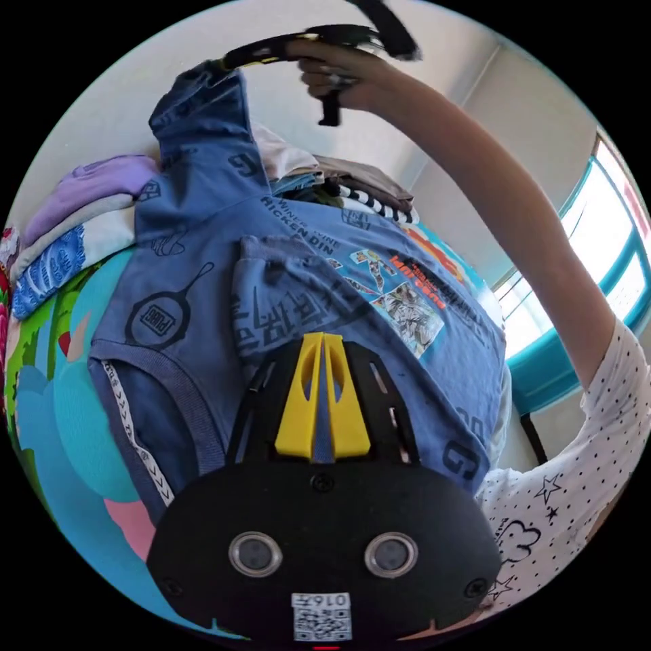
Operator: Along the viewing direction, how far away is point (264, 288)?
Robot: 26.3 centimeters.
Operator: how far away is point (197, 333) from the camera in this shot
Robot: 19.9 centimeters.
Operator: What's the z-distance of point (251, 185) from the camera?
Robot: 30.4 centimeters.
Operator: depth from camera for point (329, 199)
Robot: 50.0 centimeters.
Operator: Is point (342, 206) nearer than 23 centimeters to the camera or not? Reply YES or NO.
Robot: NO.
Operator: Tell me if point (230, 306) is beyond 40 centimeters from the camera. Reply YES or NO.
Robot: NO.
